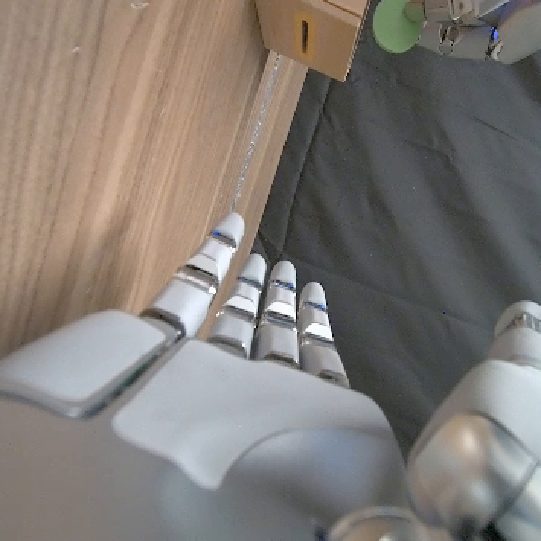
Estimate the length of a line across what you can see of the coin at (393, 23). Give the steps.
Actual span ≈ 3.4 cm
Opposite edges: (372, 33), (408, 18)
Apparent span = √((408 - 372)² + (33 - 18)²) = 39 px
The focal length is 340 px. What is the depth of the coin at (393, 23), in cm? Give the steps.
Distance = focal length · actual span / apparent span = 340 · 3.4 / 39 = 29.6 cm
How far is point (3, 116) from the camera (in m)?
0.106
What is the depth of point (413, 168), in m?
0.702
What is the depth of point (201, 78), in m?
0.233
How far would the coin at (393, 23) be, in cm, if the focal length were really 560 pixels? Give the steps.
Distance = focal length · actual span / apparent span = 560 · 3.4 / 39 = 48.8 cm
